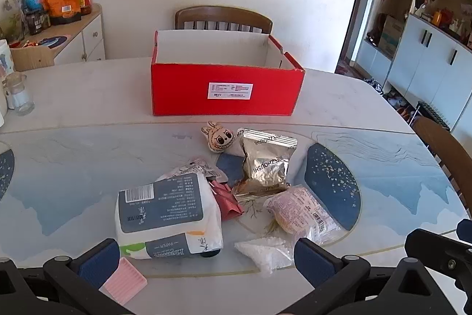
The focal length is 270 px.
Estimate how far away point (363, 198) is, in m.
0.39
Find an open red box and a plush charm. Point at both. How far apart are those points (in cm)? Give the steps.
Open red box: pixel (227, 89), depth: about 46.8 cm
Plush charm: pixel (218, 138), depth: about 42.5 cm
Offset in the image plane: about 9.7 cm
Depth offset = 46.8 - 42.5 = 4.3 cm
Total distance = sqrt(offset in the image plane^2 + depth offset^2) = sqrt(9.7^2 + 4.3^2) = 10.6 cm
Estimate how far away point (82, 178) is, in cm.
38.3
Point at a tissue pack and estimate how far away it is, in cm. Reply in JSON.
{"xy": [170, 215], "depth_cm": 28.9}
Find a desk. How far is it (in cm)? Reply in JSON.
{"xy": [72, 104], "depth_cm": 51.9}
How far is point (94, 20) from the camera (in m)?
0.97
